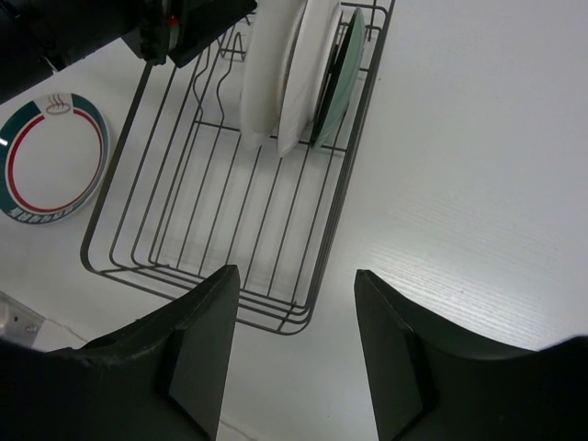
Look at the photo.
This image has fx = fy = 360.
The estimated depth of the spot at column 249, row 126 from the camera is 13 inches.
The range from the camera to the spot at column 103, row 86 is 21 inches.
Measured from the camera, the spot at column 464, row 291 is 16 inches away.
The range from the camera to the spot at column 516, row 194 is 16 inches.
In the real scene, the spot at column 59, row 152 and the spot at column 503, row 45 are separated by 25 inches, point to point.
